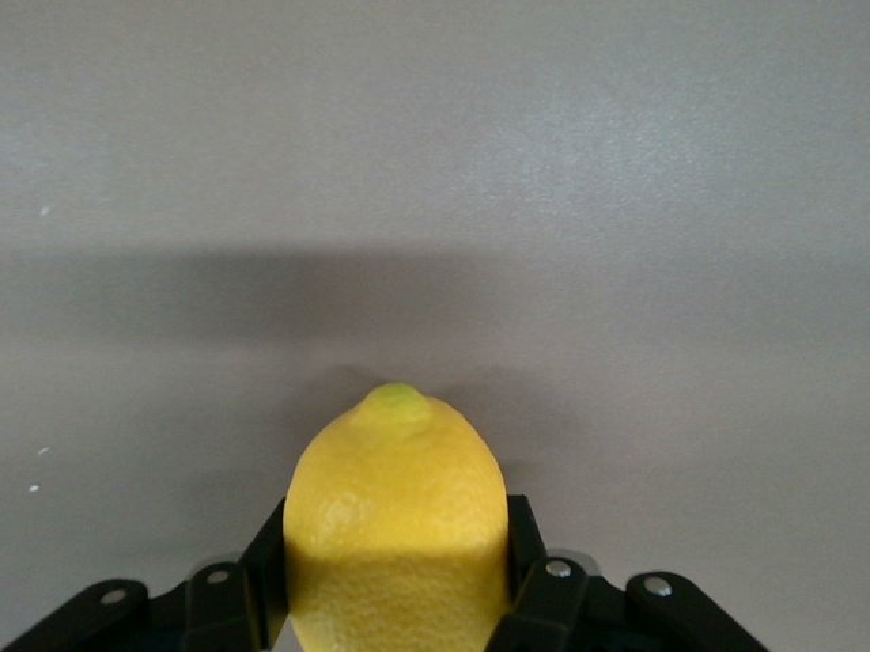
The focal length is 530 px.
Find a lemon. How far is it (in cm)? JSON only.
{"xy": [397, 505], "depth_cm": 13.2}
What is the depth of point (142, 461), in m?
0.18
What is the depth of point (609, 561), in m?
0.19
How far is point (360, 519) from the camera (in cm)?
13.1
